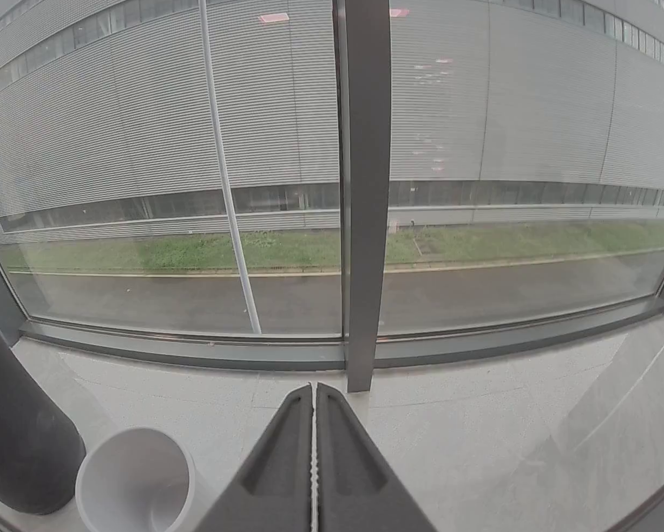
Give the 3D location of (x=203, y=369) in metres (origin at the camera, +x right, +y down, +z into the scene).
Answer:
(-0.395, 0.330, 0.806)

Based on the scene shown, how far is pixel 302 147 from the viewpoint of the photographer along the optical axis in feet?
1.865

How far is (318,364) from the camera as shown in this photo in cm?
79.9

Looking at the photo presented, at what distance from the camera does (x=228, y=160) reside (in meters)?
0.576

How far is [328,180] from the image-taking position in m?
0.609

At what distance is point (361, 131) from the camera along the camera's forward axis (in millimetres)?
400

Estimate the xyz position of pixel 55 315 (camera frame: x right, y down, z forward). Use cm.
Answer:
(-113.2, 23.6, 83.7)

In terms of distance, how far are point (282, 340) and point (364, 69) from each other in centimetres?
74.5

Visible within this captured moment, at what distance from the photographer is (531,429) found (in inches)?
23.96

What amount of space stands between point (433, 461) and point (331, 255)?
56.2 centimetres

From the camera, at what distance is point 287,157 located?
57.9 cm

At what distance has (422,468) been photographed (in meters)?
0.571

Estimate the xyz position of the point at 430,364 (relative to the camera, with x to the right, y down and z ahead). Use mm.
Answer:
(298, 299, 815)

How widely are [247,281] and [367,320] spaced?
33.3 centimetres

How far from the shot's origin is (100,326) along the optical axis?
846 mm
